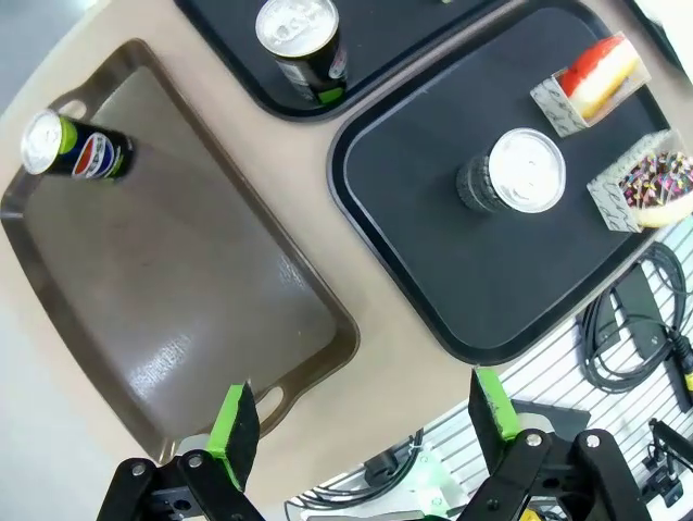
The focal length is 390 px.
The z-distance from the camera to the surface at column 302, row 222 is thirty-five centimetres.
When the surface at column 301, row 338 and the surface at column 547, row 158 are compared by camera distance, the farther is the surface at column 301, row 338.
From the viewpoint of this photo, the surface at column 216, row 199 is thirty-five centimetres away.
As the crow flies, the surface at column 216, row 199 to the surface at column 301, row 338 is fifteen centimetres.
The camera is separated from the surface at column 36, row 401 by forty centimetres.
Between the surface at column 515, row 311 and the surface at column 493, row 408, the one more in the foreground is the surface at column 493, row 408.
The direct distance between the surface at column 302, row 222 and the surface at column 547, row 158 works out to twenty-one centimetres.
